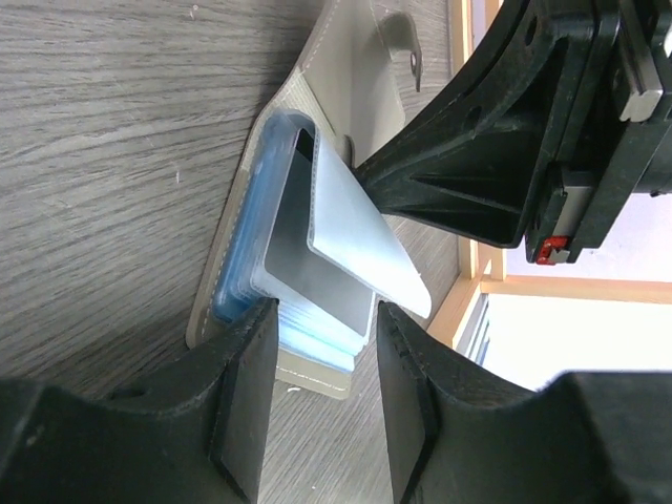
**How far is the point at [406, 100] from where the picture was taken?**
~12 in.

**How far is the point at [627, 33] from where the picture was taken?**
~5 in.

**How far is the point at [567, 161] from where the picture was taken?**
~6 in.

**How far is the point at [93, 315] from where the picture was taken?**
~4 in.

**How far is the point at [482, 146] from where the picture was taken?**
~7 in.

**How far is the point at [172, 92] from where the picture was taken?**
~5 in.

